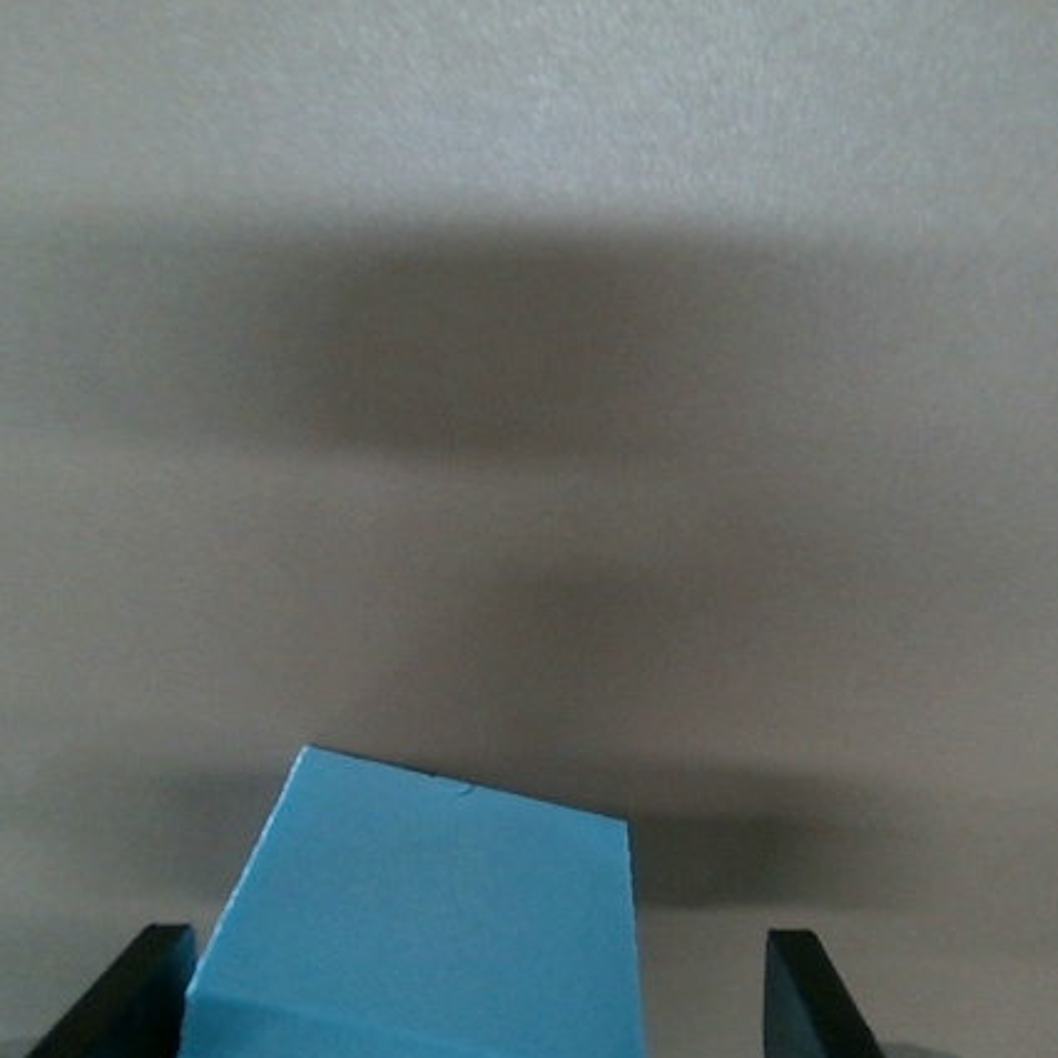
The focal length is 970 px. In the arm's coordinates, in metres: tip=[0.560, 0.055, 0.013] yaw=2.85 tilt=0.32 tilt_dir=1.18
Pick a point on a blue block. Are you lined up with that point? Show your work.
Blue block: at (414, 974)
Going straight down, the gripper lands at: (491, 891)
Gap right in the image ~ -0.006 m
Gap up in the image ~ 0.021 m (as if seen from straight overhead; perspective puts the point's pixel below the landing spot)
Image right, in the arm's axes = (cos(yaw), sin(yaw)) = (cos(2.85), sin(2.85)) = (-0.958, 0.287)
Image up, in the arm's axes = (-sin(yaw), cos(yaw)) = (-0.287, -0.958)
Move = gap right * image right + gap up * image up = -0.006 * (-0.958, 0.287) + 0.021 * (-0.287, -0.958) = (0.000, -0.022) m
Target = tip + move = (0.560, 0.055) + (0.000, -0.022) = (0.560, 0.033) m
Distance to move = sqrt(0.000**2 + (-0.022)**2) = 0.022 m
Lined up (within 0.02 m)? 0.022 >= 0.02, so no
